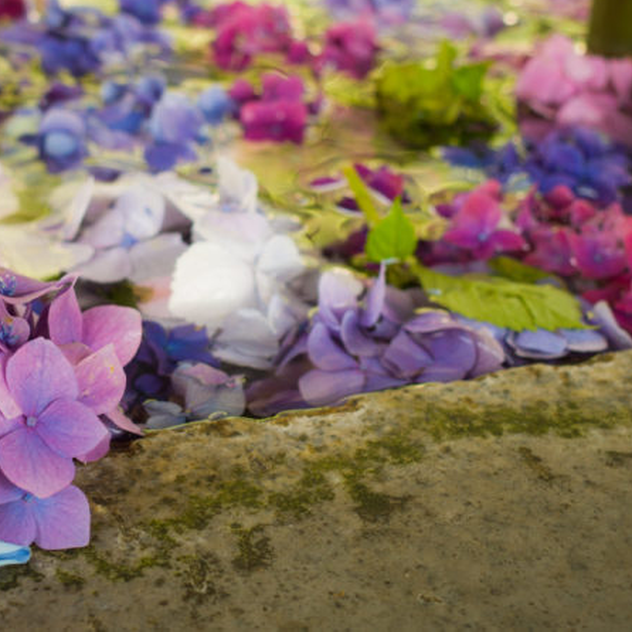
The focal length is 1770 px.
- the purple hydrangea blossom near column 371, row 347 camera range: 54.3cm
